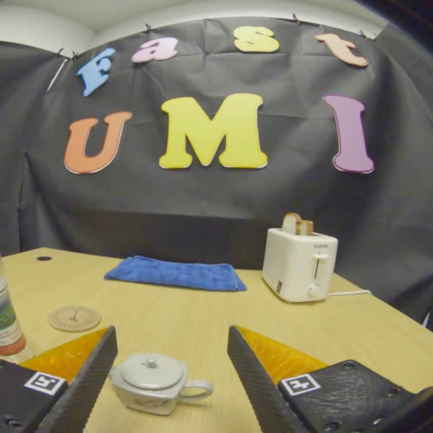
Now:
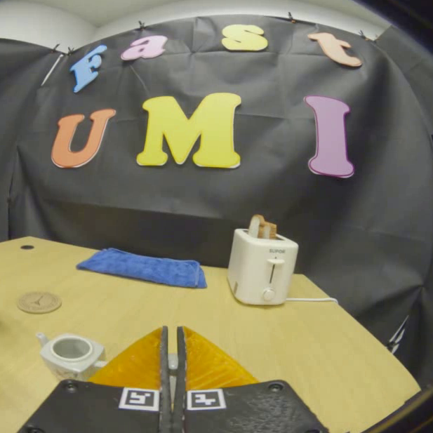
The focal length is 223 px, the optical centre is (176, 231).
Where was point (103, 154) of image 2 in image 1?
[121, 157]
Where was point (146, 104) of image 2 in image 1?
[165, 106]
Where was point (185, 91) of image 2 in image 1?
[204, 92]
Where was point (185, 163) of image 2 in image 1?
[211, 165]
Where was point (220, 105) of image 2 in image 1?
[243, 106]
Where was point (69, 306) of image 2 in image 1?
[111, 320]
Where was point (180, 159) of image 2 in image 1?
[205, 161]
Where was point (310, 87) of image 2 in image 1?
[325, 87]
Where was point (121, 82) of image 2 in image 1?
[134, 84]
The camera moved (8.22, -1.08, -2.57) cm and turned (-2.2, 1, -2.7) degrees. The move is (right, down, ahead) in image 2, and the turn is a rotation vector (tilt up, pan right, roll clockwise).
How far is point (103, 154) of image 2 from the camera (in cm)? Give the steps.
Match in image 1: (121, 157)
Lens distortion: too large to triangulate
Depth ≈ 79.2 cm
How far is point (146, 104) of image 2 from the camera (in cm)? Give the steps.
Match in image 1: (165, 106)
Lens distortion: too large to triangulate
Depth ≈ 72.7 cm
